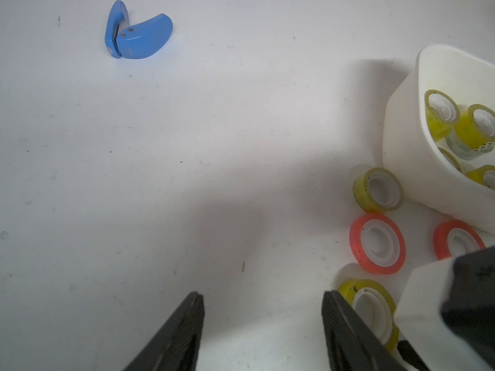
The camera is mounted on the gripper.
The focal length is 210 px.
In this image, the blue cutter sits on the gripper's left.
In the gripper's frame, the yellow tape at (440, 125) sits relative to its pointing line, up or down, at 3.7 cm up.
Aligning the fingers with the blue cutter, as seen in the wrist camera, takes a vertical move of 11.0 cm up.
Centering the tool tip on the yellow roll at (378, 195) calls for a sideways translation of 11.6 cm right.
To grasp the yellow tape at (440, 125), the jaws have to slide right.
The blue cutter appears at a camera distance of 20.4 cm.
